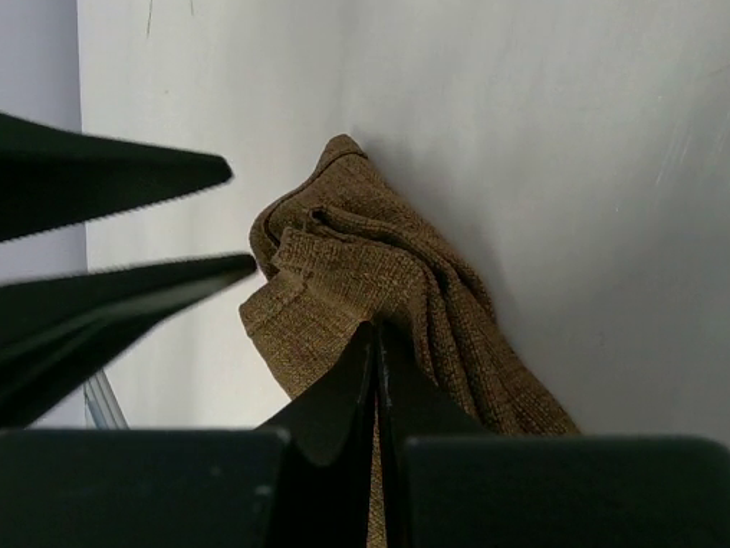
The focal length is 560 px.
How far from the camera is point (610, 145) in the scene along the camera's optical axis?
3.98 inches

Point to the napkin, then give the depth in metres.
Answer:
(395, 291), 0.130 metres

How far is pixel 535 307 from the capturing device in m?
0.119

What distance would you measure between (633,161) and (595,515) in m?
0.083

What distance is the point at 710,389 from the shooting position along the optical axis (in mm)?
92

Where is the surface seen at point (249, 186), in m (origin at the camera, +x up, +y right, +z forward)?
(0.035, -0.046, 0.227)

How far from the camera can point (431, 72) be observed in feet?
0.447

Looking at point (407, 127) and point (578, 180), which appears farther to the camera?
point (407, 127)

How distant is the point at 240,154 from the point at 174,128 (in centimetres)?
8.2

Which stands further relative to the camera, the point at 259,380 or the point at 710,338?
the point at 259,380

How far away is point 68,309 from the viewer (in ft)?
0.362

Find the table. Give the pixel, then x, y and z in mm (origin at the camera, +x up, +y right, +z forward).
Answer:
(612, 140), at (24, 45, 101)

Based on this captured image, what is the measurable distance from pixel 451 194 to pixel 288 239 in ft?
0.144

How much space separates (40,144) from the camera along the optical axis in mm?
117

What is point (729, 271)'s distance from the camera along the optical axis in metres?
0.087

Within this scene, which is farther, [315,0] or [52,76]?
[52,76]

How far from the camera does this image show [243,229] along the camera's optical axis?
0.236 meters

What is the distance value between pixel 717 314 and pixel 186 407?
301mm

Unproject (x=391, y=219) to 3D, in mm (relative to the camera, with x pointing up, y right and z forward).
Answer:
(14, 7, 141)
